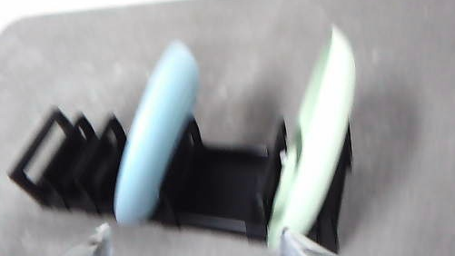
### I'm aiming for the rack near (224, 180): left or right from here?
right

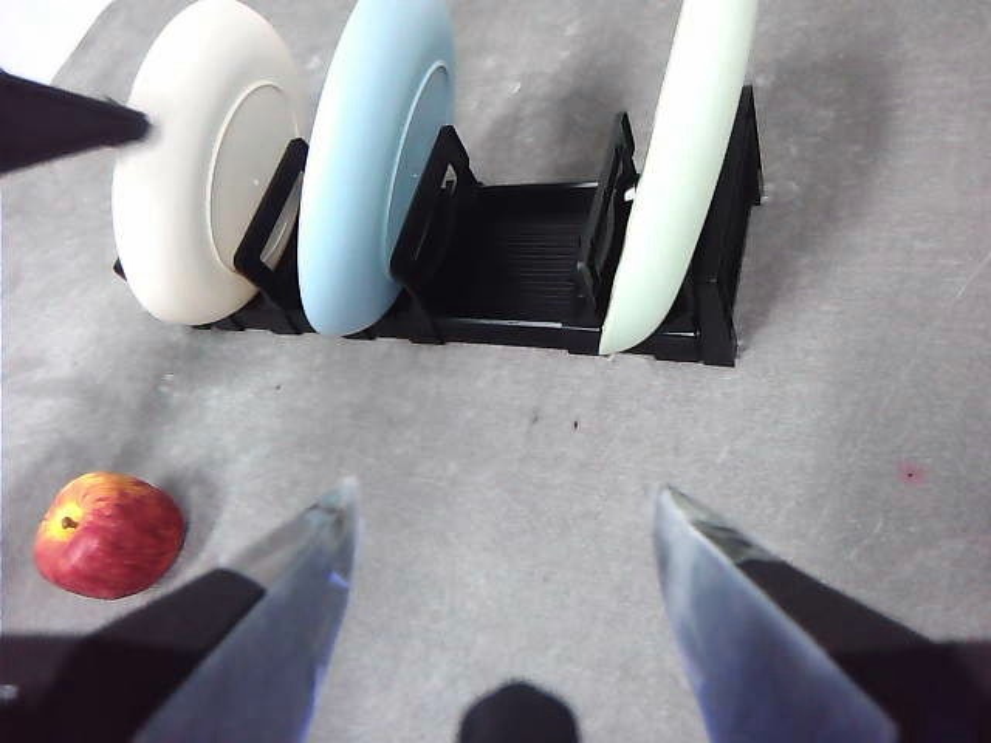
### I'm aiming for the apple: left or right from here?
left

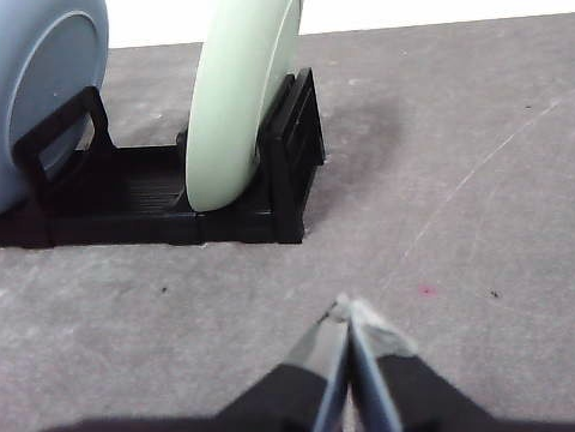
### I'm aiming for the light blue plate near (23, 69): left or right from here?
left

